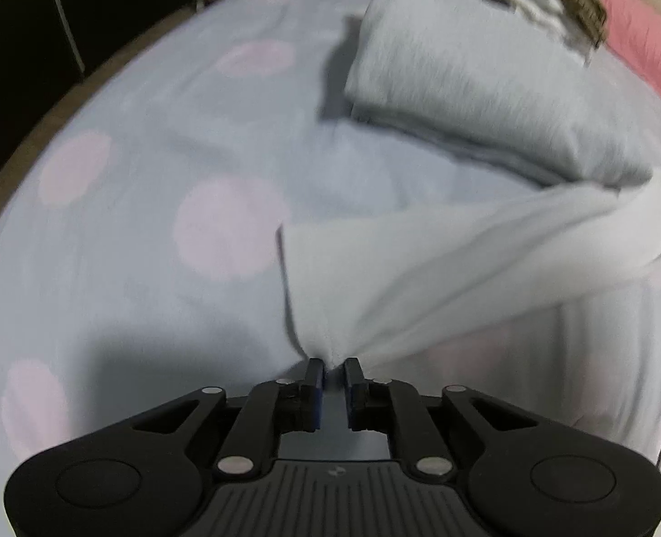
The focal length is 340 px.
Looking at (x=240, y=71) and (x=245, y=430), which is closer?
(x=245, y=430)

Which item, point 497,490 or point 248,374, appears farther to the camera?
point 248,374

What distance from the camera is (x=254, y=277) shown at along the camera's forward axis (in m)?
0.174

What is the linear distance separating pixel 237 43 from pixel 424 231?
0.263m

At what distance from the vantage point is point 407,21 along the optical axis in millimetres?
178

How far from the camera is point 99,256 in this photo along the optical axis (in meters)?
0.176

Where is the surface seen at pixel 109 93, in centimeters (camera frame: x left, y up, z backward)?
(20.8, 16.8, -23.5)

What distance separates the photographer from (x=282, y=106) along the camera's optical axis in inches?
9.10

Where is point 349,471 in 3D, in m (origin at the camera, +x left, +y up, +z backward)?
(-0.004, -0.039, -0.057)

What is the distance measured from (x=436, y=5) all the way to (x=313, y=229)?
19.4cm

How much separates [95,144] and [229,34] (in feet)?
0.582

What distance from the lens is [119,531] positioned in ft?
0.110

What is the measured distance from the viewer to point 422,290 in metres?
0.162

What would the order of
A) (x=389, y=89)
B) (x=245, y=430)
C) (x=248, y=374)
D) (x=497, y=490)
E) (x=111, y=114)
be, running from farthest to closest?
(x=111, y=114)
(x=389, y=89)
(x=248, y=374)
(x=245, y=430)
(x=497, y=490)

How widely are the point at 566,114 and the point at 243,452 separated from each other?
0.850 feet

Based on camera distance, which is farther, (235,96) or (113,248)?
(235,96)

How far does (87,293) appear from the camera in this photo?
16.5 cm

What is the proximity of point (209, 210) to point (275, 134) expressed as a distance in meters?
0.073

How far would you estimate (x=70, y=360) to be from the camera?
14.6 cm

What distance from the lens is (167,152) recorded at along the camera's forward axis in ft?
0.680

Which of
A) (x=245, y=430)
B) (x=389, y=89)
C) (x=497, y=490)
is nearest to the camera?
(x=497, y=490)

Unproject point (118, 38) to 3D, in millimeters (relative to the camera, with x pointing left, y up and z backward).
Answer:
(905, 1003, -970)

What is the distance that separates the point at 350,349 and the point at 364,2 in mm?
412
